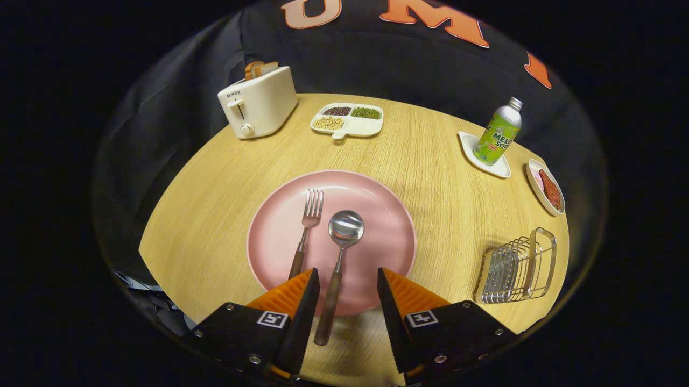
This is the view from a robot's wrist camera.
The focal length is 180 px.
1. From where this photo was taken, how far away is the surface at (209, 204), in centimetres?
27.0 centimetres from the camera.
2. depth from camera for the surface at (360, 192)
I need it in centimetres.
The surface at (360, 192) sits about 26.3 centimetres away.
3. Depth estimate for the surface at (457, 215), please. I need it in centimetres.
Looks like 24.4 centimetres.
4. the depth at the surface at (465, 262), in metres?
It's about 0.199 metres away.
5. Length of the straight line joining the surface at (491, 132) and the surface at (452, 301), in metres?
About 0.358 metres apart.
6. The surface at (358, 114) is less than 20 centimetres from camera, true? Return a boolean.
False
